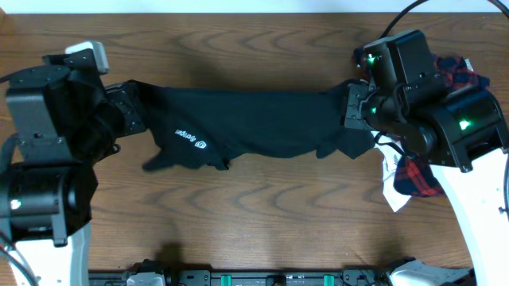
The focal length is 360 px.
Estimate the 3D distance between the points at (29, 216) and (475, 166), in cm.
43.2
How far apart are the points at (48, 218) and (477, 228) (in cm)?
42.8
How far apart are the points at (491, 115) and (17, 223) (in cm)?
46.9
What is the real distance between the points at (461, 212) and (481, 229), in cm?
2.6
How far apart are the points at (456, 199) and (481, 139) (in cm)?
7.3
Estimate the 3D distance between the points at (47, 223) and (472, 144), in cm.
41.6
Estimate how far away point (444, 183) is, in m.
0.393
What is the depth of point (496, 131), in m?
0.360
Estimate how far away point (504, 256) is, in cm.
36.6
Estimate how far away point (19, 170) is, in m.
0.358
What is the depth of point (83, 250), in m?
0.377
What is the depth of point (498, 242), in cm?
36.5
